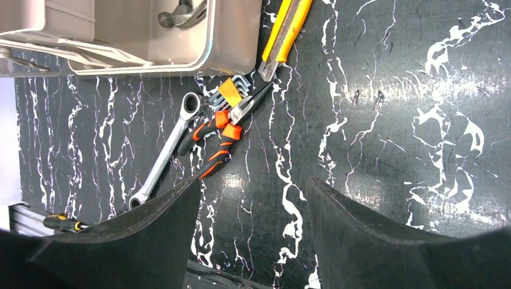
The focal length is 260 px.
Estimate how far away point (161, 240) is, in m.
0.087
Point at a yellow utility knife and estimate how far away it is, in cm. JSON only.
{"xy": [282, 25], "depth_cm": 28.0}
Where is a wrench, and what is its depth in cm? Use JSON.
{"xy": [192, 105], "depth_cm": 36.4}
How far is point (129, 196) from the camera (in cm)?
44.4
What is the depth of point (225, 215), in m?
0.348
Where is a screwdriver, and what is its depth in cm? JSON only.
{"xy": [55, 222], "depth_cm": 54.3}
